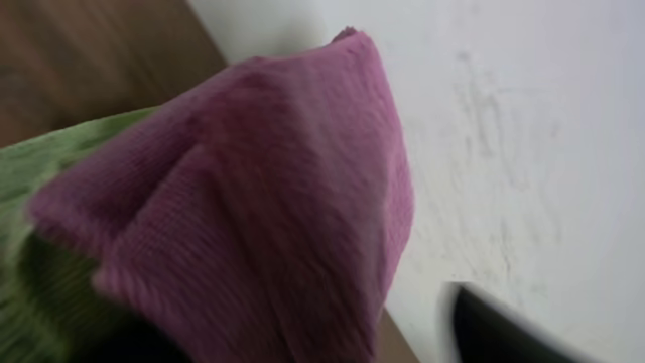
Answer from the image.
30 cm — is the white wall near [524, 121] closer than that to the camera? True or false?
true
Need depth of the point at [612, 340] from the camera. Use cm.
32.2
Work out how far the point at [383, 321] is from the camera's viewpoint. Use cm.
42.2
What depth would a depth sensor at the camera report for the point at [478, 326], in cm?
7.1
Can you tell how far the point at [553, 295] is from the camera, in cm?
31.3
From this vantage point, how far off is the point at [461, 342], in cm?
8.0
what's the real distance the point at [553, 295] to the white wall near [524, 121]
Use cm.
19.8
How far does the point at [477, 169] lie from the point of view of this shot, in cm?
25.7
